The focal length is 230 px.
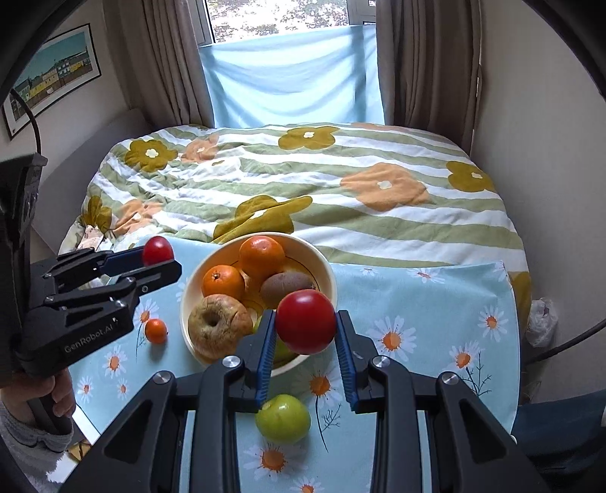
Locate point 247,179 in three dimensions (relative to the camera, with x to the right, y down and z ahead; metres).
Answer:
(-0.213, -0.300, 0.832)

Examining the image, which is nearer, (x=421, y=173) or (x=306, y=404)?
(x=306, y=404)

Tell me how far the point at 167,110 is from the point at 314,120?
0.994m

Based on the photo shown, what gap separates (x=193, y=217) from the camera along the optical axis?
74.4 centimetres

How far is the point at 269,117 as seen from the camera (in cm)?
131.9

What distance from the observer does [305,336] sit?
103mm

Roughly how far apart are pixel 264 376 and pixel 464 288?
31.4cm

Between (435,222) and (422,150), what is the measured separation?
1.534 ft

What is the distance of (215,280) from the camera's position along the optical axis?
0.269 m

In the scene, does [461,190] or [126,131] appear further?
[126,131]

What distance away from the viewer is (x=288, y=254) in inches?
12.80

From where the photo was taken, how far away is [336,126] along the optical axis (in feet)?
3.259

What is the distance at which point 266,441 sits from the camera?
19.2cm

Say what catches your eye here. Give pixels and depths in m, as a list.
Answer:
- small orange (156, 330): 0.259 m
- daisy cloth (435, 295): 0.273 m
- round tomato (306, 320): 0.104 m
- green apple (283, 418): 0.170 m

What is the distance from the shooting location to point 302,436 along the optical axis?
0.560 feet

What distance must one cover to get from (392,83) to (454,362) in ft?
4.330

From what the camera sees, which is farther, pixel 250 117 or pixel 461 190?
pixel 250 117

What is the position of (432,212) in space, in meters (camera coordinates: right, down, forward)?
(0.381, -0.137, 0.602)
